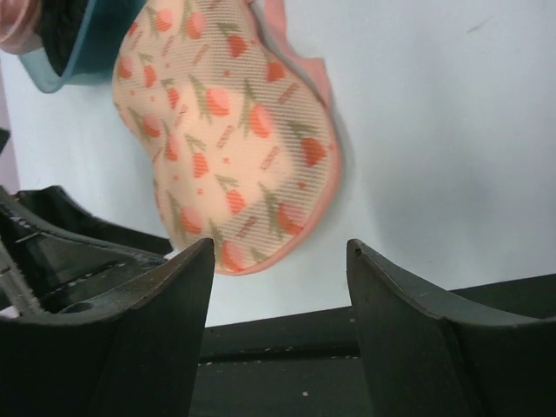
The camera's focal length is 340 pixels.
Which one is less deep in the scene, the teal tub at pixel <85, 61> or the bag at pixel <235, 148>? bag
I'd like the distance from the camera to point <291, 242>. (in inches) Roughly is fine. 11
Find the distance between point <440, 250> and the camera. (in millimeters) 243
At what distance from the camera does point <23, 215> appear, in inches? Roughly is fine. 8
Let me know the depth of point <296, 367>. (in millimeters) 315
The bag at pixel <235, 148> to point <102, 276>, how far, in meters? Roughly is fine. 0.14
